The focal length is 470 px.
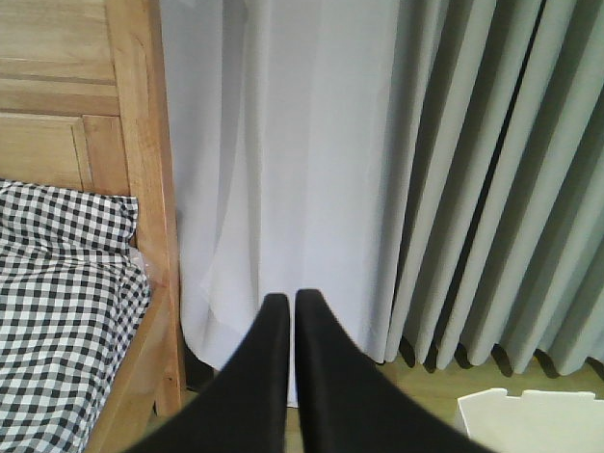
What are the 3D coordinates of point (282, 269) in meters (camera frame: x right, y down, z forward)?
(-0.039, 0.088, 0.982)

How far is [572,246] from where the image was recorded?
3.690 ft

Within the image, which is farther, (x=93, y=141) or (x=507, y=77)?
(x=507, y=77)

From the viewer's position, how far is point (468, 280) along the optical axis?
1.170 m

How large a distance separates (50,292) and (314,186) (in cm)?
49.3

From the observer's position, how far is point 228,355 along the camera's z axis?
3.393ft

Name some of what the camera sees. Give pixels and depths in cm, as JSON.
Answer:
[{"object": "white curtain", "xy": [310, 157], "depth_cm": 91.7}]

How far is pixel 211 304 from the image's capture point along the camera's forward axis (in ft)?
3.350

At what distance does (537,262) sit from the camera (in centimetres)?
122.1

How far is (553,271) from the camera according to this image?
1.169 metres

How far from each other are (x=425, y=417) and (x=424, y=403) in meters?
1.301

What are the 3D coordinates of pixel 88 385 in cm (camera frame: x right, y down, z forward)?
(-27.2, 20.2, 61.7)

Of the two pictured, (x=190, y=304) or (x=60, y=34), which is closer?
(x=60, y=34)

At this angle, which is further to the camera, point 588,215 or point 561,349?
point 561,349

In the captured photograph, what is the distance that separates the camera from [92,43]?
0.717 m

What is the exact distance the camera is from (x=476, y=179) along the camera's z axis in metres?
1.037

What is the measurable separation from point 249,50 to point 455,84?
402 millimetres

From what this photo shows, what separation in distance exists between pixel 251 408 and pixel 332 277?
3.128ft
